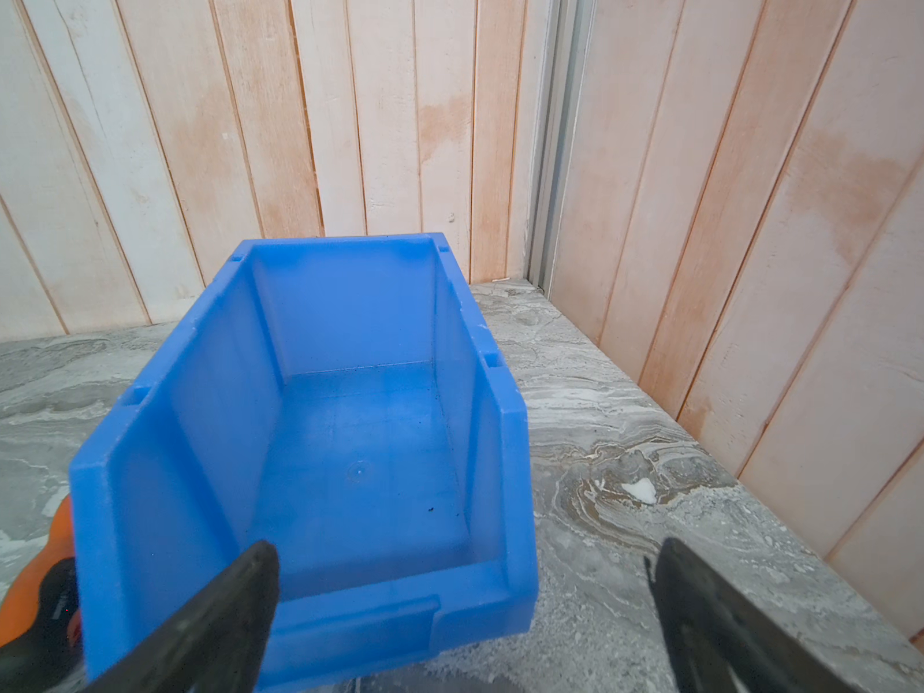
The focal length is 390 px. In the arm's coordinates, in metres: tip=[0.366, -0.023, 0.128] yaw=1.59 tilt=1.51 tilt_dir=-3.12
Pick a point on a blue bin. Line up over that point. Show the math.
Blue bin: pixel (319, 420)
Where the gripper would land: below the image
Error right in the image ≈ -0.110 m
Error up in the image ≈ 0.175 m
Image right, in the arm's axes = (cos(yaw), sin(yaw)) = (cos(1.59), sin(1.59)) = (-0.019, 1.000)
Image up, in the arm's axes = (-sin(yaw), cos(yaw)) = (-1.000, -0.019)
Move = error right · image right + error up · image up = -0.110 · (-0.019, 1.000) + 0.175 · (-1.000, -0.019) = (-0.173, -0.113) m
New position = tip + move = (0.366, -0.023) + (-0.173, -0.113) = (0.193, -0.136) m
Distance to move = √((-0.173)² + (-0.113)²) = 0.207 m
Lined up before moving (within 0.02 m)? 0.207 ≥ 0.02, so no
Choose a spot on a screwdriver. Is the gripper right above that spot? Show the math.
Screwdriver: pixel (34, 648)
Where the gripper would land: below the image
Error right in the image ≈ -0.171 m
Error up in the image ≈ 0.020 m
Image right, in the arm's axes = (cos(yaw), sin(yaw)) = (cos(1.59), sin(1.59)) = (-0.019, 1.000)
Image up, in the arm's axes = (-sin(yaw), cos(yaw)) = (-1.000, -0.019)
Move = error right · image right + error up · image up = -0.171 · (-0.019, 1.000) + 0.020 · (-1.000, -0.019) = (-0.017, -0.171) m
New position = tip + move = (0.366, -0.023) + (-0.017, -0.171) = (0.349, -0.194) m
Distance to move = √((-0.017)² + (-0.171)²) = 0.172 m
Lined up (within 0.02 m)? 0.172 ≥ 0.02, so no
